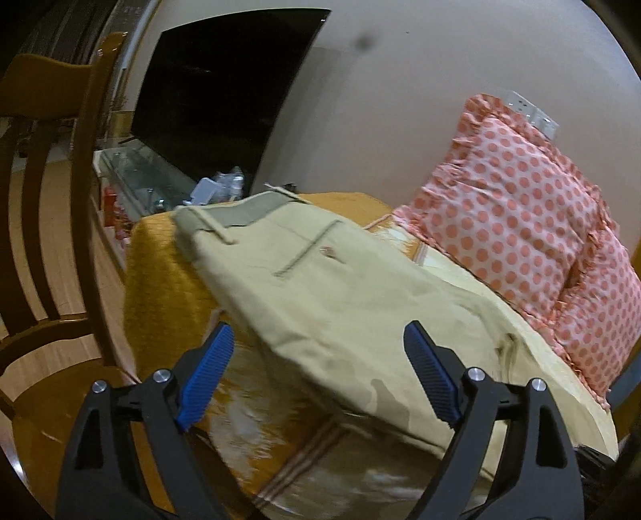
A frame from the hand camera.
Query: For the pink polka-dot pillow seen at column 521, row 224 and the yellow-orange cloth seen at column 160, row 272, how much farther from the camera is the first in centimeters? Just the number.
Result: 23.4
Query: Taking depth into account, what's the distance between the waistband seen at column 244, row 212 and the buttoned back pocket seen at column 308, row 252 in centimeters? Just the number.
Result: 8.0
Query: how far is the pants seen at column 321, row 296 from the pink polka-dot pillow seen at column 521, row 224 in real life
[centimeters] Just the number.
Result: 52.7
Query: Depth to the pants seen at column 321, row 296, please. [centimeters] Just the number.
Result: 18.1
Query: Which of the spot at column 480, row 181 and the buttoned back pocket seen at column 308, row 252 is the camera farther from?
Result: spot at column 480, row 181
